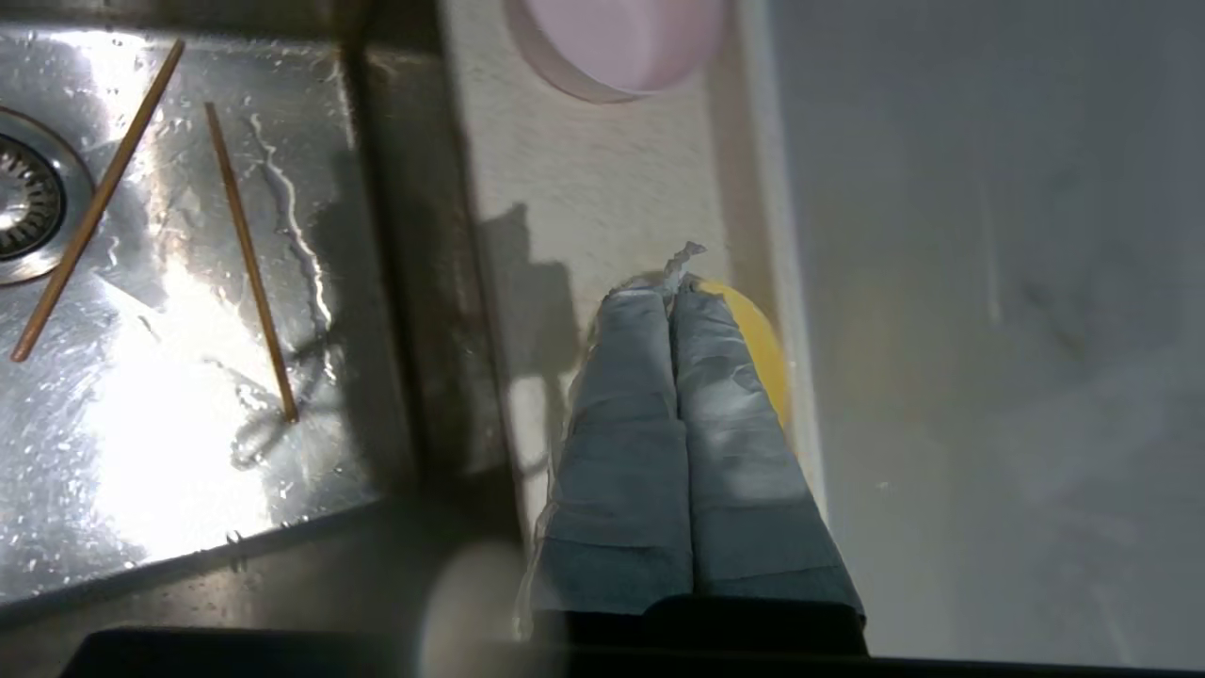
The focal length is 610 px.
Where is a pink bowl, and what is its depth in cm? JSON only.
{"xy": [613, 50], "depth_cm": 34.2}
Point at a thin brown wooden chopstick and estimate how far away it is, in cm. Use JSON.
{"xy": [43, 309], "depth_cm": 38.5}
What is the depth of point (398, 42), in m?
0.364
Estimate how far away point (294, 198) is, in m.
0.447
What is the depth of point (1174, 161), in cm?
20.3
